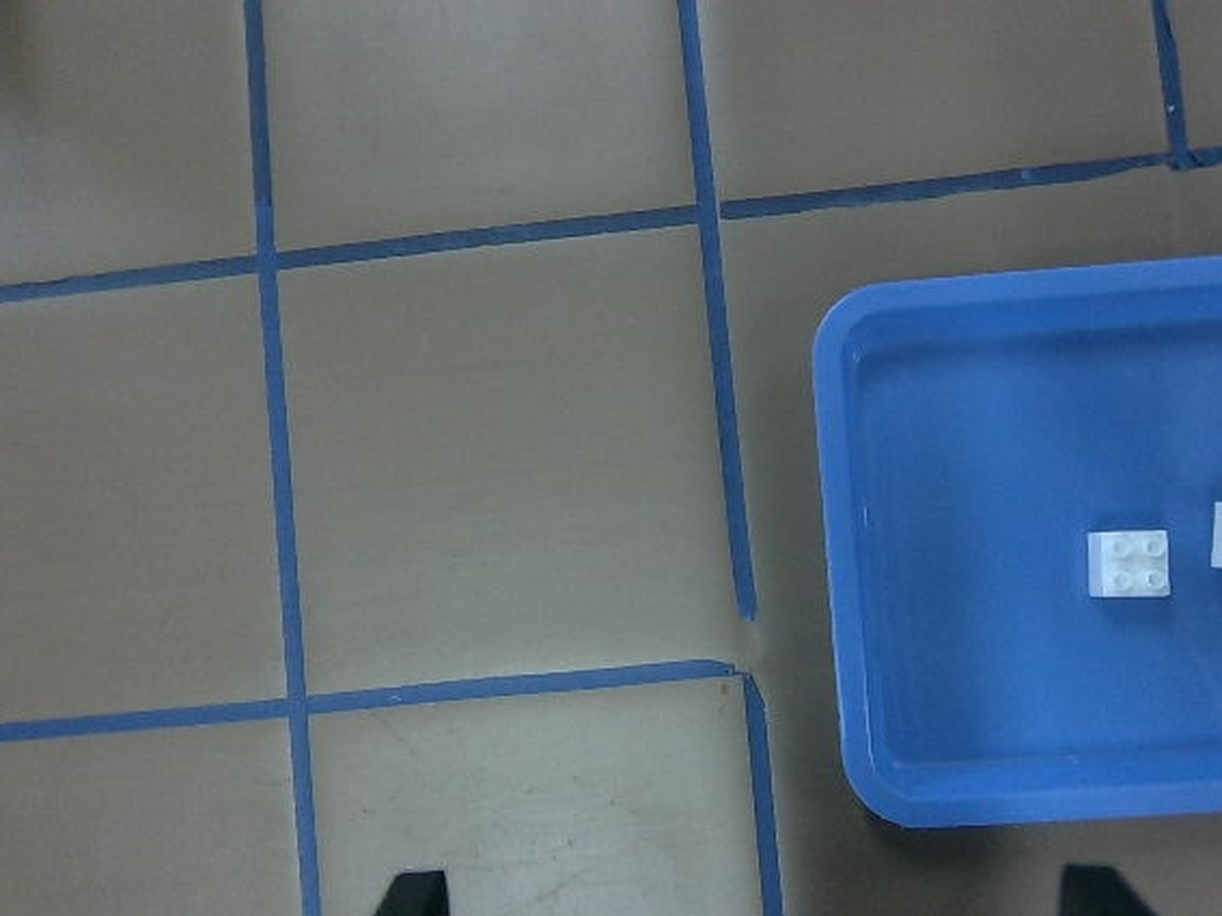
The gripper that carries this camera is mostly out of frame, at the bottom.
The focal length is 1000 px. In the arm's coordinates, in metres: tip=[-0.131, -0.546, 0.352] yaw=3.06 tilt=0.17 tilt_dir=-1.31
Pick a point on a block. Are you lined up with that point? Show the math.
Block: pixel (1130, 561)
Where the gripper would land: (748, 669)
Gap right in the picture ≈ 0.187 m
Gap up in the picture ≈ 0.054 m
Picture right, in the arm's axes = (cos(yaw), sin(yaw)) = (cos(3.06), sin(3.06)) = (-0.997, 0.082)
Picture up, in the arm's axes = (-sin(yaw), cos(yaw)) = (-0.082, -0.997)
Move = gap right × picture right + gap up × picture up = 0.187 × (-0.997, 0.082) + 0.054 × (-0.082, -0.997) = (-0.191, -0.039) m
New position = tip + move = (-0.131, -0.546) + (-0.191, -0.039) = (-0.322, -0.585) m
Length of the move = √((-0.191)² + (-0.039)²) = 0.195 m
Lined up (within 0.02 m)? 0.195 ≥ 0.02, so no
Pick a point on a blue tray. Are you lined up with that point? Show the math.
Blue tray: pixel (1009, 414)
Where the gripper would land: (748, 669)
Gap right in the picture ≈ 0.137 m
Gap up in the picture ≈ 0.131 m
Picture right, in the arm's axes = (cos(yaw), sin(yaw)) = (cos(3.06), sin(3.06)) = (-0.997, 0.082)
Picture up, in the arm's axes = (-sin(yaw), cos(yaw)) = (-0.082, -0.997)
Move = gap right × picture right + gap up × picture up = 0.137 × (-0.997, 0.082) + 0.131 × (-0.082, -0.997) = (-0.147, -0.119) m
New position = tip + move = (-0.131, -0.546) + (-0.147, -0.119) = (-0.278, -0.665) m
Length of the move = √((-0.147)² + (-0.119)²) = 0.189 m
Lined up (within 0.02 m)? 0.189 ≥ 0.02, so no
